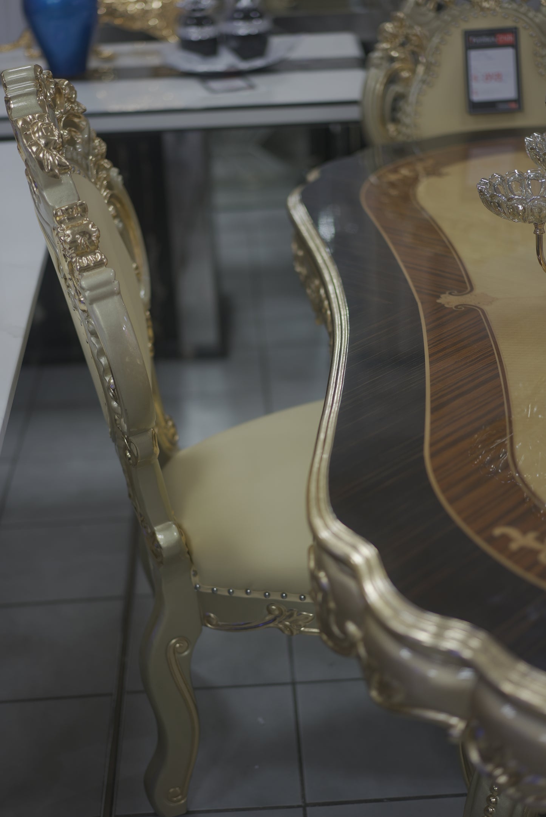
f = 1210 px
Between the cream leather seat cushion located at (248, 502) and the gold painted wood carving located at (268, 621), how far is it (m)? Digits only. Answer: 0.22
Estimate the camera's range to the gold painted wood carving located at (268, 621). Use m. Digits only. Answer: 2.16
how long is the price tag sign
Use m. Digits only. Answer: 0.21
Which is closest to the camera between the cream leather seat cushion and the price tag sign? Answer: cream leather seat cushion
